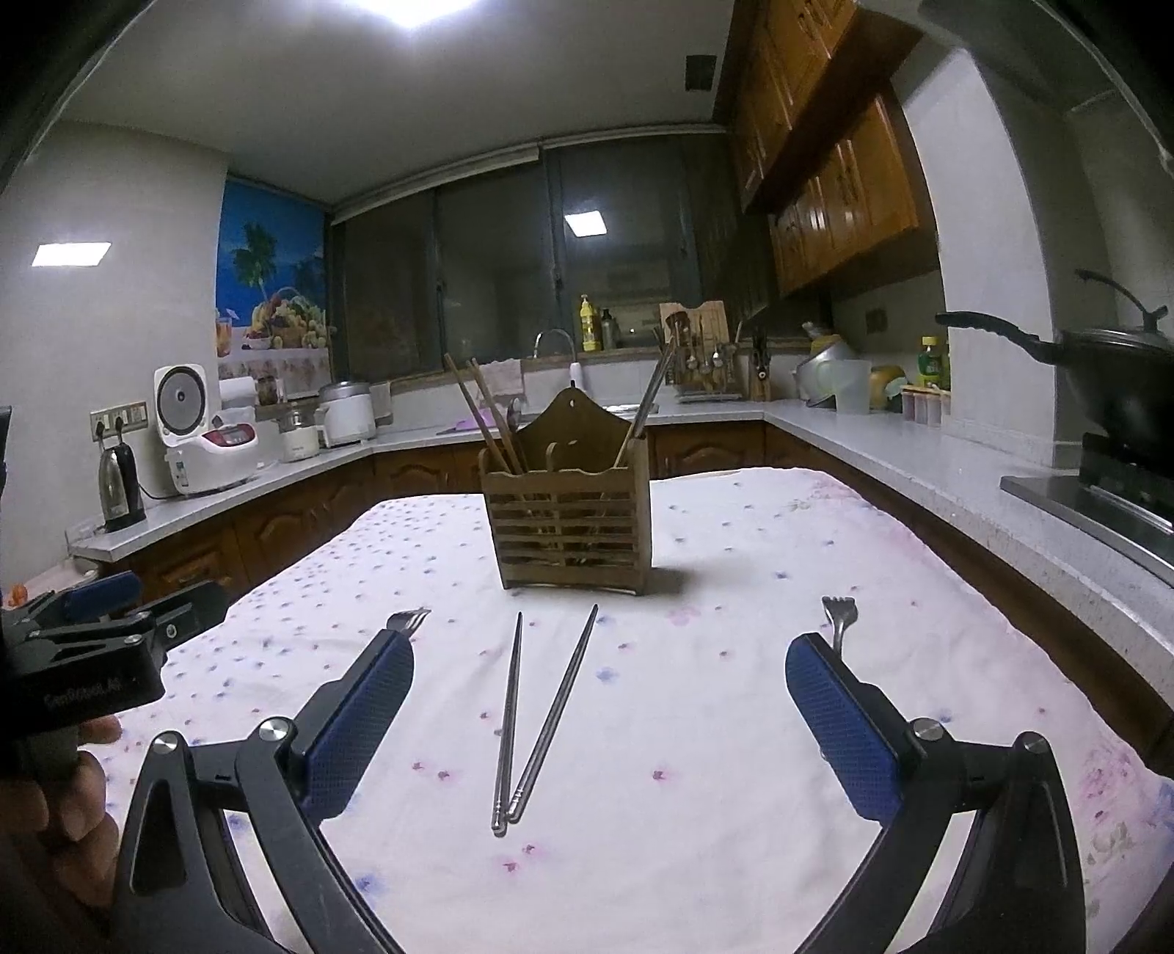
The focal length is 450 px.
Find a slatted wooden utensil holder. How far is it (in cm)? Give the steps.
Position in the image: (572, 521)
Edges: (562, 392), (568, 586)
Size in pixels = √((568 - 562)² + (586 - 392)²) = 194 px
Actual size ≈ 18.8 cm
Depth = focal length · actual size / size in pixels = 450 · 18.8 / 194 = 43.6 cm
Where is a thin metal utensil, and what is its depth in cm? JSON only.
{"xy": [532, 770], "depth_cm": 21.1}
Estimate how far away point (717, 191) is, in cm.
175.8
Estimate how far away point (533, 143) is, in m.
1.754
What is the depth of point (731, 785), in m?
0.186
